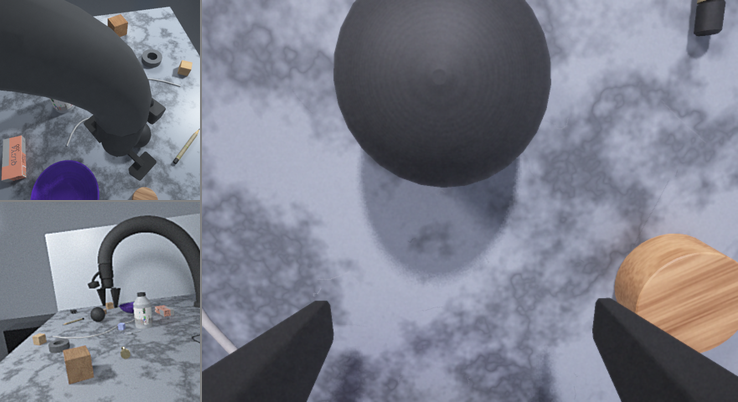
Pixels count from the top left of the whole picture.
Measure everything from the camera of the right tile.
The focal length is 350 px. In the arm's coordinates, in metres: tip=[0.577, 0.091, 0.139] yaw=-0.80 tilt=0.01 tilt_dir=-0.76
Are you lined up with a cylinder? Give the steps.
Cylinder: at (682, 289)
Where the gripper would land: (462, 253)
Offset right in the image: about 0.093 m
Offset up in the image: about -0.008 m
Image right, in the arm's axes = (cos(yaw), sin(yaw)) = (cos(-0.80), sin(-0.80)) = (0.697, -0.717)
Image up, in the arm's axes = (-sin(yaw), cos(yaw)) = (0.717, 0.697)
Move = offset right * image right + offset up * image up = 0.093 * (0.697, -0.717) + (-0.008) * (0.717, 0.697) = (0.059, -0.072) m
Goal = tip + move = (0.577, 0.091) + (0.059, -0.072) = (0.636, 0.019) m
Distance to move = sqrt(0.059^2 + (-0.072)^2) = 0.093 m
Lined up (within 0.02 m)? 0.093 >= 0.02, so no
